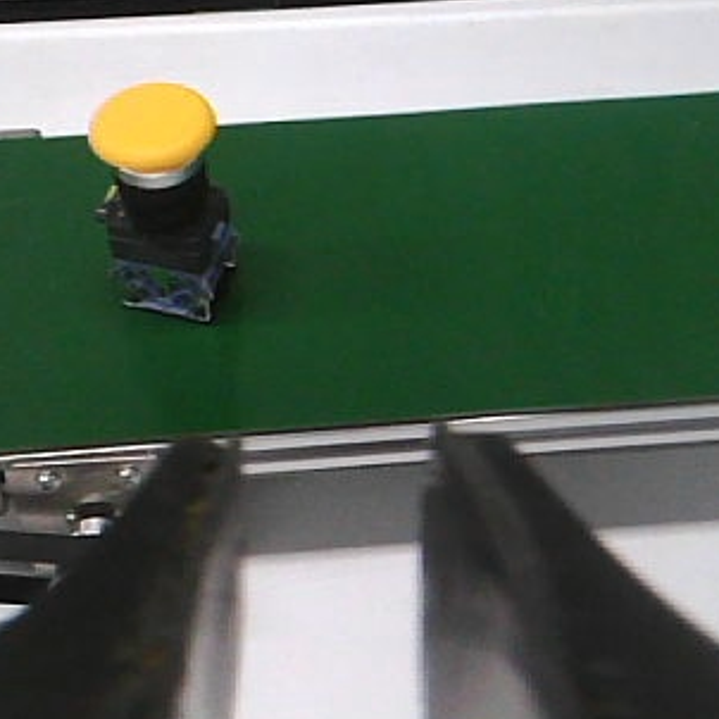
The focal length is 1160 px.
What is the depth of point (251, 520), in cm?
41.9
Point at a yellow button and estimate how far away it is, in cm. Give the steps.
Location: (151, 127)
Edge pixels: (91, 128), (215, 128)
Size in pixels = 215 − 91 = 124 px
Real size ≈ 3.7 cm
Depth = focal length × real size ÷ size in pixels = 1160 × 3.7 ÷ 124 = 34.6 cm
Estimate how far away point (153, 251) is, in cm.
37.4
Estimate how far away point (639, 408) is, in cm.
36.7
